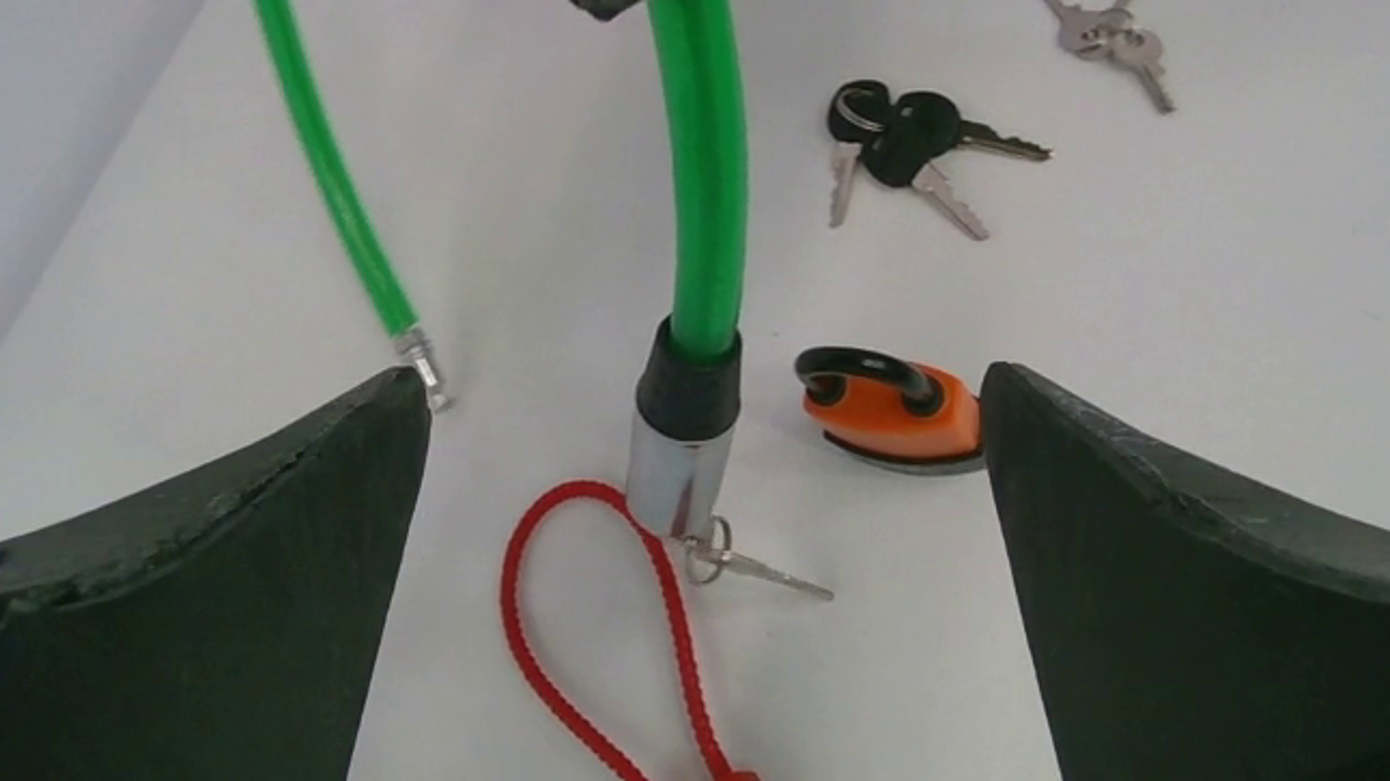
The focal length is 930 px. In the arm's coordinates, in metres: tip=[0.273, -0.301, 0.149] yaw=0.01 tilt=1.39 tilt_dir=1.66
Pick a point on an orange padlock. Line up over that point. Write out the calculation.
Orange padlock: pixel (894, 409)
Going straight down, the gripper lands at: (919, 544)
Gap right in the picture: about 0.006 m (measured in the arm's xy plane; from this camera angle, the point appears left of the landing spot)
Gap up in the picture: about 0.025 m
Picture right, in the arm's axes = (cos(yaw), sin(yaw)) = (cos(0.01), sin(0.01)) = (1.000, 0.010)
Picture up, in the arm's axes = (-sin(yaw), cos(yaw)) = (-0.010, 1.000)
Move = gap right * picture right + gap up * picture up = 0.006 * (1.000, 0.010) + 0.025 * (-0.010, 1.000) = (0.006, 0.025) m
Goal = tip + move = (0.273, -0.301) + (0.006, 0.025) = (0.279, -0.276) m
Length of the move = sqrt(0.006^2 + 0.025^2) = 0.026 m
Lined up already (within 0.02 m)? 0.026 >= 0.02, so no
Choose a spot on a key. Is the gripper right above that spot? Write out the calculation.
Key: pixel (863, 97)
Going straight down, the gripper lands at: (919, 544)
Gap right in the picture: about -0.001 m
Gap up in the picture: about 0.149 m
Picture right, in the arm's axes = (cos(yaw), sin(yaw)) = (cos(0.01), sin(0.01)) = (1.000, 0.010)
Picture up, in the arm's axes = (-sin(yaw), cos(yaw)) = (-0.010, 1.000)
Move = gap right * picture right + gap up * picture up = -0.001 * (1.000, 0.010) + 0.149 * (-0.010, 1.000) = (-0.002, 0.149) m
Goal = tip + move = (0.273, -0.301) + (-0.002, 0.149) = (0.271, -0.152) m
Length of the move = sqrt((-0.002)^2 + 0.149^2) = 0.149 m
Lined up (within 0.02 m)? 0.149 >= 0.02, so no
